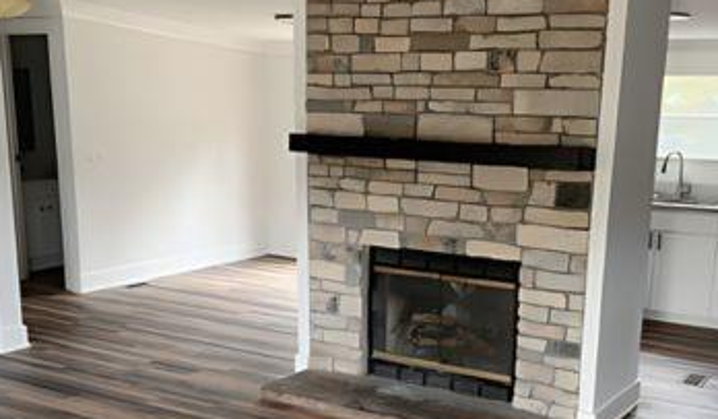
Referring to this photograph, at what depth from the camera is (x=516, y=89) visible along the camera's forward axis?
139 inches

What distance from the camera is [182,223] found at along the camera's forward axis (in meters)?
7.39

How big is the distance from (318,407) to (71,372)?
1.60 meters

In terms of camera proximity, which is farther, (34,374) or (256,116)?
(256,116)

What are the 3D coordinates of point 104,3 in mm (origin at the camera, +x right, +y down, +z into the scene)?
(-1895, -1538, 5955)

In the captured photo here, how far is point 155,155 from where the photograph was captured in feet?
23.1

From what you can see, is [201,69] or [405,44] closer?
[405,44]

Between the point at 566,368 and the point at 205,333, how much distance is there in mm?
2709

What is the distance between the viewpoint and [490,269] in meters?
3.79

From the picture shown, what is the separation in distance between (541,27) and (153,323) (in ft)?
11.6

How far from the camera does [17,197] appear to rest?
6.90 meters

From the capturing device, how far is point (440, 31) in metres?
3.72

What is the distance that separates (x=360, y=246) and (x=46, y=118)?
4.45m

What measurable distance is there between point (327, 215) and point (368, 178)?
0.34 meters

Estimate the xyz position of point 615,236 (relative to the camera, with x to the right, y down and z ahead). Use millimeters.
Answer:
(1195, 124, 3482)

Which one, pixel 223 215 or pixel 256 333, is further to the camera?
pixel 223 215

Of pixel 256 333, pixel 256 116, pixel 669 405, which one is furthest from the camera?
pixel 256 116

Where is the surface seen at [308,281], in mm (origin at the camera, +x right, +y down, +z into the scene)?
(-277, 404, 4281)

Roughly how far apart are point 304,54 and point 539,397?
215cm

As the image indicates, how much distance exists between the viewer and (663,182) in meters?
6.39

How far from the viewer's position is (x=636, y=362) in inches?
158

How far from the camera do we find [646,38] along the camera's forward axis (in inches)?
136

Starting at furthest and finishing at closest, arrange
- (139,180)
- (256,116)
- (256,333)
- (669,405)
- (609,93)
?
(256,116) > (139,180) > (256,333) > (669,405) > (609,93)
